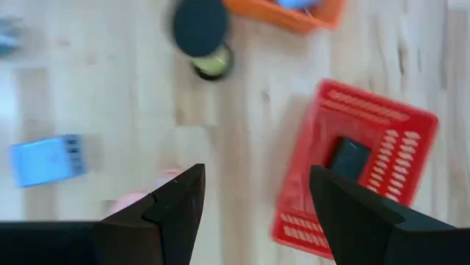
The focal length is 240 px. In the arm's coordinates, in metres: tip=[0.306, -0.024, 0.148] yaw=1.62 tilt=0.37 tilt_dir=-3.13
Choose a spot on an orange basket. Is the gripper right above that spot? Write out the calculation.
Orange basket: at (288, 19)
Going straight down, the gripper lands at: (242, 151)
Gap right in the image ≈ 0.041 m
Gap up in the image ≈ 0.129 m
Image right, in the arm's axes = (cos(yaw), sin(yaw)) = (cos(1.62), sin(1.62)) = (-0.049, 0.999)
Image up, in the arm's axes = (-sin(yaw), cos(yaw)) = (-0.999, -0.049)
Move = gap right × image right + gap up × image up = 0.041 × (-0.049, 0.999) + 0.129 × (-0.999, -0.049) = (-0.131, 0.035) m
Target = tip + move = (0.306, -0.024) + (-0.131, 0.035) = (0.175, 0.011) m
Distance to move = √((-0.131)² + 0.035²) = 0.136 m
Lined up (within 0.02 m)? 0.136 ≥ 0.02, so no
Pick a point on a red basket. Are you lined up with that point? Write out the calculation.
Red basket: at (349, 113)
Going straight down, the gripper lands at: (242, 151)
Gap right in the image ≈ 0.114 m
Gap up in the image ≈ 0.041 m
Image right, in the arm's axes = (cos(yaw), sin(yaw)) = (cos(1.62), sin(1.62)) = (-0.049, 0.999)
Image up, in the arm's axes = (-sin(yaw), cos(yaw)) = (-0.999, -0.049)
Move = gap right × image right + gap up × image up = 0.114 × (-0.049, 0.999) + 0.041 × (-0.999, -0.049) = (-0.047, 0.112) m
Target = tip + move = (0.306, -0.024) + (-0.047, 0.112) = (0.259, 0.088) m
Distance to move = √((-0.047)² + 0.112²) = 0.121 m
Lined up (within 0.02 m)? 0.121 ≥ 0.02, so no
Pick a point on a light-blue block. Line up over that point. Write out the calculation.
Light-blue block: at (48, 161)
Going straight down, the gripper lands at: (242, 151)
Gap right in the image ≈ -0.199 m
Gap up in the image ≈ -0.010 m
Image right, in the arm's axes = (cos(yaw), sin(yaw)) = (cos(1.62), sin(1.62)) = (-0.049, 0.999)
Image up, in the arm's axes = (-sin(yaw), cos(yaw)) = (-0.999, -0.049)
Move = gap right × image right + gap up × image up = -0.199 × (-0.049, 0.999) + (-0.010) × (-0.999, -0.049) = (0.020, -0.198) m
Target = tip + move = (0.306, -0.024) + (0.020, -0.198) = (0.326, -0.222) m
Distance to move = √(0.020² + (-0.198)²) = 0.199 m
Lined up already (within 0.02 m)? 0.199 ≥ 0.02, so no
